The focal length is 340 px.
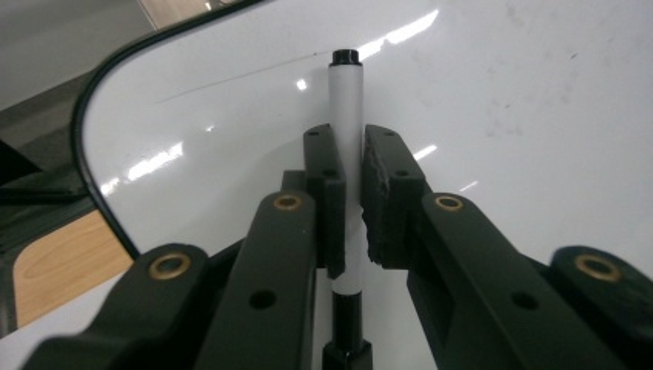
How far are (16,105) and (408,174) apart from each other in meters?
1.66

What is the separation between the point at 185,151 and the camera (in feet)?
0.34

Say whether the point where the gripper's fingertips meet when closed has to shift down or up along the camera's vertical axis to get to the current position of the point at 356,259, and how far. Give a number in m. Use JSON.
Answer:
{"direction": "down", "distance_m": 0.027}

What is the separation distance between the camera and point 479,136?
131 millimetres

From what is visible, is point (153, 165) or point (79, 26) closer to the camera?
point (153, 165)

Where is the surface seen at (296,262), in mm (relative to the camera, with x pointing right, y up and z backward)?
(-5, -13, -58)

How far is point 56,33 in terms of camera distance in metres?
1.10

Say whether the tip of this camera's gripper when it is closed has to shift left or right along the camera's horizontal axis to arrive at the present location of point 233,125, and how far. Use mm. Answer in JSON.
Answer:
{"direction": "left", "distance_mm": 34}

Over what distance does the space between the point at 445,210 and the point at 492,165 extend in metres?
0.07

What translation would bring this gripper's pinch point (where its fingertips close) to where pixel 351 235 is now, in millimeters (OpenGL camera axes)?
(3, -20, 7)

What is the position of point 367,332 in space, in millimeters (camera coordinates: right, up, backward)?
(16, -57, -129)

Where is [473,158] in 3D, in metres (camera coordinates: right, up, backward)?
(0.058, 0.011, -0.131)

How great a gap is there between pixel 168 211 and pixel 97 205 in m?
0.02

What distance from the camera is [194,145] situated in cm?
10.4

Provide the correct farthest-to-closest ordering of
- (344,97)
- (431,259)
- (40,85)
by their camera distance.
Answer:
1. (40,85)
2. (344,97)
3. (431,259)

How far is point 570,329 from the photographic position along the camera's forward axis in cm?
4.7

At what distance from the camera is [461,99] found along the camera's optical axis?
127mm

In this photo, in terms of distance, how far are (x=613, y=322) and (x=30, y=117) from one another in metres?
1.62

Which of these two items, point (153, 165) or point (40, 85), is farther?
point (40, 85)

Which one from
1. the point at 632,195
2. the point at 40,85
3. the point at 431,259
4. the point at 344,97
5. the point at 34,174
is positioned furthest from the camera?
the point at 40,85

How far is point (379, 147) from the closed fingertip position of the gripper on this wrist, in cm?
2.1

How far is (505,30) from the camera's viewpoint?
0.422 feet

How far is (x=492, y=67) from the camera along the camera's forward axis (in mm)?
129

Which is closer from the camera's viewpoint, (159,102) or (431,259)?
(431,259)

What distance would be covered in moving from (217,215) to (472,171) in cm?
9.7

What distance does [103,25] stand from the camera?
1154mm

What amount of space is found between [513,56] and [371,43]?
0.197 ft
